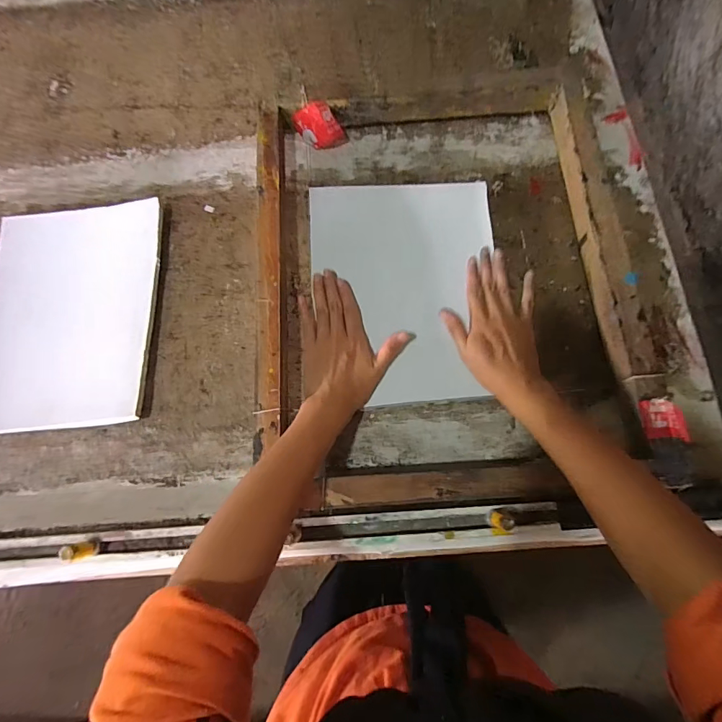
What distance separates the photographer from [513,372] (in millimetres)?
417

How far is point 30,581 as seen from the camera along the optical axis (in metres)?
0.421

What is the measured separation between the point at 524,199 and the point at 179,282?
44.0 cm

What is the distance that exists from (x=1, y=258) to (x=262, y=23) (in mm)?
491

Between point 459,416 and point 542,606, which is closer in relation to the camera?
point 459,416

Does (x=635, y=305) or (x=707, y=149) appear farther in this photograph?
(x=707, y=149)

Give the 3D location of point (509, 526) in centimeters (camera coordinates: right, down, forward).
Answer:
(12.7, 14.2, 36.2)

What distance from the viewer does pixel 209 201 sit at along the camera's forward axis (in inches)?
21.45

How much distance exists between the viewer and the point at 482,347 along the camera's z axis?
438 millimetres

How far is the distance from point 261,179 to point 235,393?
0.252 metres

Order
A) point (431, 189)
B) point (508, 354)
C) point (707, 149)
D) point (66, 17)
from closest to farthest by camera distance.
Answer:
point (508, 354), point (431, 189), point (66, 17), point (707, 149)

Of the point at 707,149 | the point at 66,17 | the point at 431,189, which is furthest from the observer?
the point at 707,149

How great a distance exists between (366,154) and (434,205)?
13.7 centimetres

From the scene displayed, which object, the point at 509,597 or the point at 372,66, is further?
the point at 509,597

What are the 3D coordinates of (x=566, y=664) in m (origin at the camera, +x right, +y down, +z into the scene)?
(0.537, 0.793, 1.098)

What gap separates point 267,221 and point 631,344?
0.408 meters

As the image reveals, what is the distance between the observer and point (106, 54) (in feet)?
2.025

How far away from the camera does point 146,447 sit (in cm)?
45.3

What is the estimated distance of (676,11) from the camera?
1384 mm

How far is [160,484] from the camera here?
0.444 metres

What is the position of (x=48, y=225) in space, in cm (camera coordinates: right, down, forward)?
(-39.1, -16.9, 52.7)

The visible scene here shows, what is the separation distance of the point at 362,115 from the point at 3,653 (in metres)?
1.705

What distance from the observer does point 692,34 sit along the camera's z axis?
4.361ft
